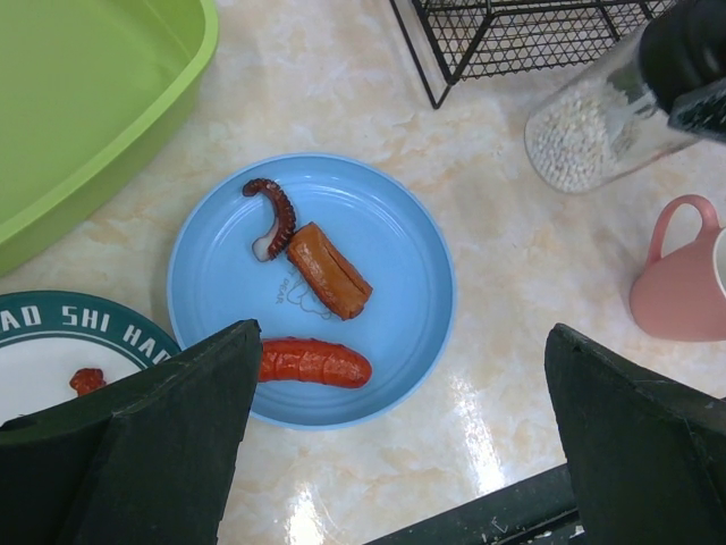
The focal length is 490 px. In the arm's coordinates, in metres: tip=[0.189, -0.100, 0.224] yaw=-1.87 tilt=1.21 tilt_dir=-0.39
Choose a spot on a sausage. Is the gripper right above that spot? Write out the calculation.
Sausage: at (307, 360)
Spot straight below the gripper: (327, 394)
Offset right in the picture ≈ -0.016 m
Offset up in the picture ≈ 0.020 m
Picture right, in the arm's axes = (cos(yaw), sin(yaw)) = (cos(-1.87), sin(-1.87)) = (-0.295, -0.956)
Picture up, in the arm's axes = (-sin(yaw), cos(yaw)) = (0.956, -0.295)
Move = offset right × picture right + offset up × picture up = -0.016 × (-0.295, -0.956) + 0.020 × (0.956, -0.295) = (0.024, 0.009) m
Goal = tip + move = (0.189, -0.100) + (0.024, 0.009) = (0.213, -0.091) m
Length of the move = √(0.024² + 0.009²) = 0.026 m
Lined up (within 0.02 m)? 0.026 ≥ 0.02, so no
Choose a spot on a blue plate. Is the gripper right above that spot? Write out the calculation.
Blue plate: at (228, 288)
Spot straight below the gripper: (327, 394)
Offset right in the picture ≈ -0.072 m
Offset up in the picture ≈ 0.071 m
Picture right, in the arm's axes = (cos(yaw), sin(yaw)) = (cos(-1.87), sin(-1.87)) = (-0.295, -0.956)
Picture up, in the arm's axes = (-sin(yaw), cos(yaw)) = (0.956, -0.295)
Move = offset right × picture right + offset up × picture up = -0.072 × (-0.295, -0.956) + 0.071 × (0.956, -0.295) = (0.089, 0.048) m
Goal = tip + move = (0.189, -0.100) + (0.089, 0.048) = (0.278, -0.052) m
Length of the move = √(0.089² + 0.048²) = 0.101 m
Lined up (within 0.02 m)? 0.101 ≥ 0.02, so no
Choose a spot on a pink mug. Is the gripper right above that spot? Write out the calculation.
Pink mug: at (716, 292)
Spot straight below the gripper: (327, 394)
Offset right in the picture ≈ 0.256 m
Offset up in the picture ≈ 0.066 m
Picture right, in the arm's axes = (cos(yaw), sin(yaw)) = (cos(-1.87), sin(-1.87)) = (-0.295, -0.956)
Picture up, in the arm's axes = (-sin(yaw), cos(yaw)) = (0.956, -0.295)
Move = offset right × picture right + offset up × picture up = 0.256 × (-0.295, -0.956) + 0.066 × (0.956, -0.295) = (-0.012, -0.264) m
Goal = tip + move = (0.189, -0.100) + (-0.012, -0.264) = (0.177, -0.364) m
Length of the move = √((-0.012)² + (-0.264)²) = 0.264 m
Lined up (within 0.02 m)? 0.264 ≥ 0.02, so no
